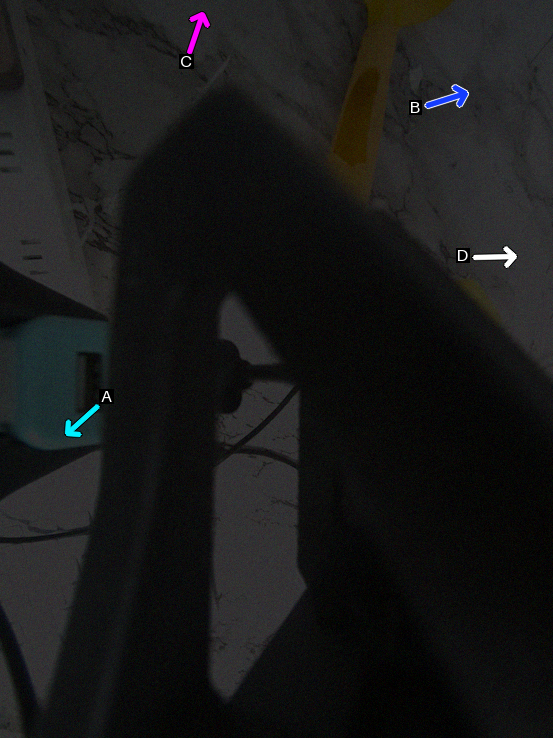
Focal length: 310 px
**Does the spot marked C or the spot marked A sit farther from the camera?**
the spot marked C

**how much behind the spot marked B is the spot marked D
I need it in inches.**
1.2 inches

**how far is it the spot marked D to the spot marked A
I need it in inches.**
11.0 inches

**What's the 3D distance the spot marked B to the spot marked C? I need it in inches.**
5.9 inches

